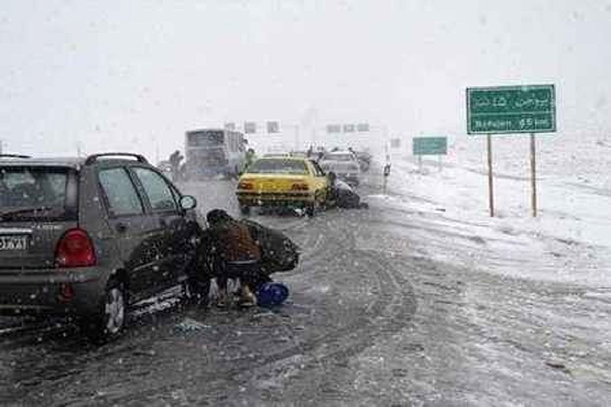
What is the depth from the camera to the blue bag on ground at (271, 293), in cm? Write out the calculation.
Opposite edges: (256, 294), (289, 294)
Real size across the line of sight ≈ 36.1 cm
Apparent size = 289 - 256 = 33 px
Focal length ≈ 840 px
Depth = focal length * real size / apparent size = 840 * 36.1 / 33 = 918.9 cm
